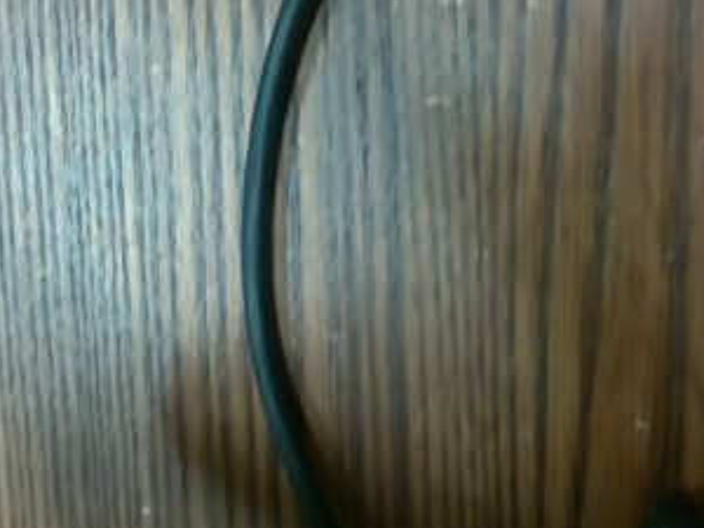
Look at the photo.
Prompt: I need to know: is pixel (292, 99) over 200 mm from the camera? Write 1 for yes and 0 for no.
Response: 0

Prompt: I need to know: is pixel (78, 303) over 91 mm from the camera? Write 1 for yes and 0 for no.
Response: 1

Prompt: I need to know: is pixel (177, 374) over 300 mm from the camera? Write 1 for yes and 0 for no.
Response: 0

